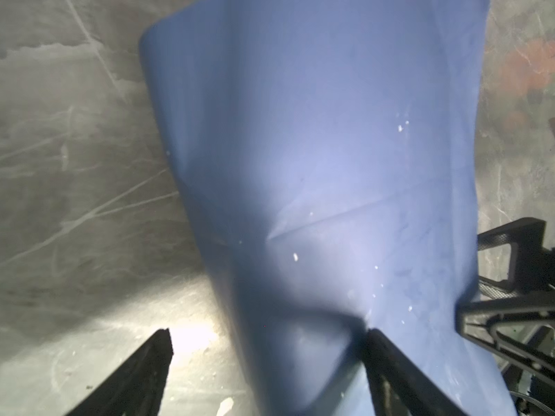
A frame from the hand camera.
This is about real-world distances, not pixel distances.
Q: How far does the spot at 36,387 sit from the spot at 280,60? Answer in a sentence.
A: distance from the spot at 280,60 to the spot at 36,387 is roughly 0.170 metres
Q: Is the spot at 278,255 more remote from the camera than the spot at 420,325?
A: no
Q: Between the spot at 280,60 and the spot at 124,48, what's closest to the camera? Answer in a sentence.
A: In the depth comparison of the spot at 280,60 and the spot at 124,48, the closer one is the spot at 280,60.
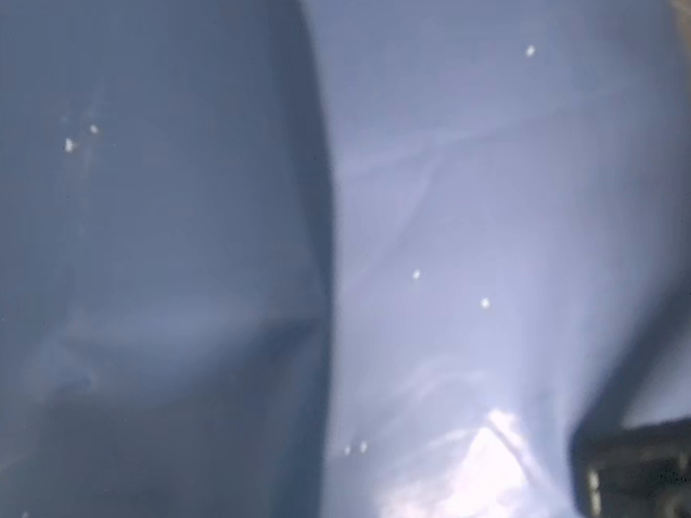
Q: How far does the spot at 499,17 sit from the spot at 546,113? Answer in a sentence.
A: distance from the spot at 546,113 to the spot at 499,17 is roughly 0.016 metres
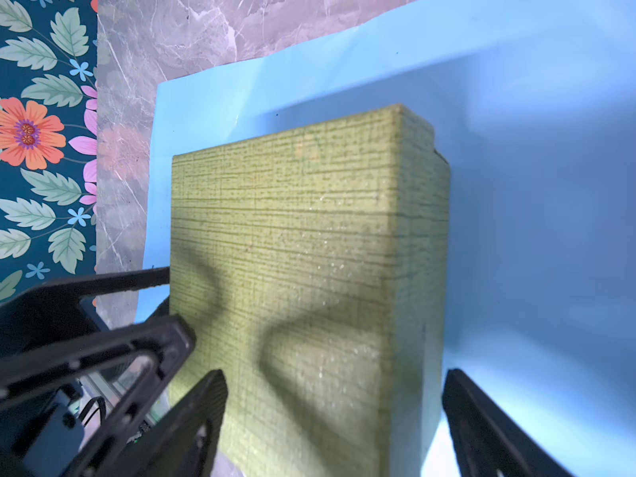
Q: How far does the spot at 186,46 sit from the spot at 277,341? Answer in a sentence.
A: distance from the spot at 277,341 to the spot at 186,46 is roughly 0.318 metres
